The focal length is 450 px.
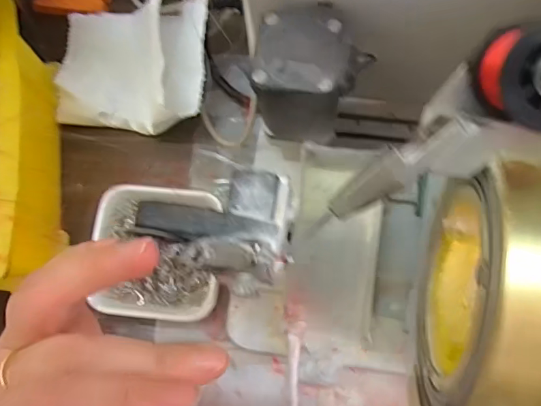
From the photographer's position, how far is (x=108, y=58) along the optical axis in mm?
356

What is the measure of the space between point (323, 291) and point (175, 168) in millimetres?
145

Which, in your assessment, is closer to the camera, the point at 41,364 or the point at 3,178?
the point at 41,364

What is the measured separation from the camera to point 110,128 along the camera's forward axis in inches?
13.34

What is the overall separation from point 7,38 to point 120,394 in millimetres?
244

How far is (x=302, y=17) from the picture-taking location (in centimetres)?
22.5

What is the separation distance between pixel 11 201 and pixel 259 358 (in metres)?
0.168

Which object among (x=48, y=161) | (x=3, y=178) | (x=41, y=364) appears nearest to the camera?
(x=41, y=364)

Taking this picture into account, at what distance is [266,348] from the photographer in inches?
10.71

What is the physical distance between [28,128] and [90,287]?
173 mm

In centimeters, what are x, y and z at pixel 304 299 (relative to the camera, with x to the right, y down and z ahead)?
(2.1, 6.0, 27.0)

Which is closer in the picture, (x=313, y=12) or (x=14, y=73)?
(x=313, y=12)

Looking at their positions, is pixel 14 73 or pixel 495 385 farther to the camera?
pixel 14 73

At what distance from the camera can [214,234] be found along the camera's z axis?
17.5 cm

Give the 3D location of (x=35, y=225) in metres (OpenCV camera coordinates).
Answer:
(-0.143, 0.015, 0.283)

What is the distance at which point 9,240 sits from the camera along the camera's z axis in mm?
251

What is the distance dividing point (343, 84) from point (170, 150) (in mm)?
162

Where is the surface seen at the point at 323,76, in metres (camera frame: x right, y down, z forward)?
(0.026, -0.058, 0.214)

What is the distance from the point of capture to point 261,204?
18.4 cm

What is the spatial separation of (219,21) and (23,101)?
0.454 feet

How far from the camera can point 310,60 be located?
21.7 centimetres

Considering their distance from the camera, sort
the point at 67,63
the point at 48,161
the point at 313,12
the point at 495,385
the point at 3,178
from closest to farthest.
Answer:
the point at 495,385, the point at 313,12, the point at 3,178, the point at 48,161, the point at 67,63

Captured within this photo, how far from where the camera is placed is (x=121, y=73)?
351 mm
